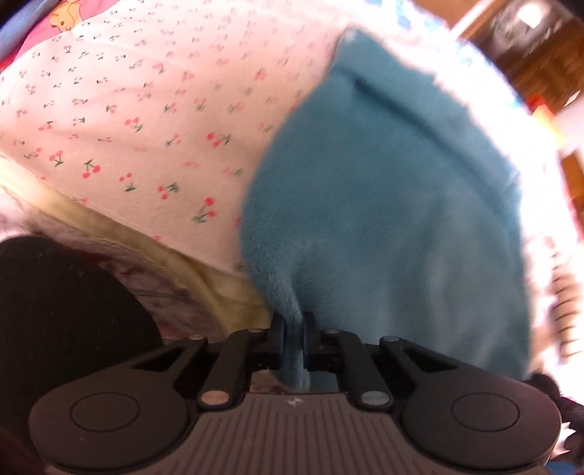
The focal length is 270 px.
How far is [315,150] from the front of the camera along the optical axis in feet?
0.69

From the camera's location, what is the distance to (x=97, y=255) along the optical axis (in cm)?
16.5

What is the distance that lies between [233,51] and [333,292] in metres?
0.28

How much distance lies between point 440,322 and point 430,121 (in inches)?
9.35

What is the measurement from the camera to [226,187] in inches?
7.34

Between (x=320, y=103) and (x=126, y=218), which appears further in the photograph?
(x=320, y=103)

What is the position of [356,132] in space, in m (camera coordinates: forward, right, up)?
(0.244, 0.061, 0.118)

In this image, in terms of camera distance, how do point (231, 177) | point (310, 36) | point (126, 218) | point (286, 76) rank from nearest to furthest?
point (126, 218)
point (231, 177)
point (286, 76)
point (310, 36)

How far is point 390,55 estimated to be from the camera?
12.34 inches

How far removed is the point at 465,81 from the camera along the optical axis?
45.2 cm

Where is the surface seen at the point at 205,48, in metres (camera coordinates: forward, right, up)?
(0.233, -0.101, 0.234)

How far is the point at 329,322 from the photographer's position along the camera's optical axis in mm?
156

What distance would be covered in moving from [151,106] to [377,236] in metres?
0.23

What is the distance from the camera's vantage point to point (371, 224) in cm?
21.6

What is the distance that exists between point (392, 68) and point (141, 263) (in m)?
0.38

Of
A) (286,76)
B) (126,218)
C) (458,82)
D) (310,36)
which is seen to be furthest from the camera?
(458,82)

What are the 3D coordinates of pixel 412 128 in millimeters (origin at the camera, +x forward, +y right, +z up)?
(287, 145, 154)

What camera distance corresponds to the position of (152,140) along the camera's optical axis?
180 mm

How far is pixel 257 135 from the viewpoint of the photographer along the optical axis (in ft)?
0.69

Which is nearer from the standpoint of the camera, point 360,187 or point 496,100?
point 360,187

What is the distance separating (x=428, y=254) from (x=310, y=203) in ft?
0.43

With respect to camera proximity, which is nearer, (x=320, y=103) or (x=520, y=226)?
(x=320, y=103)

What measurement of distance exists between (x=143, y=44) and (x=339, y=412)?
36.5 cm
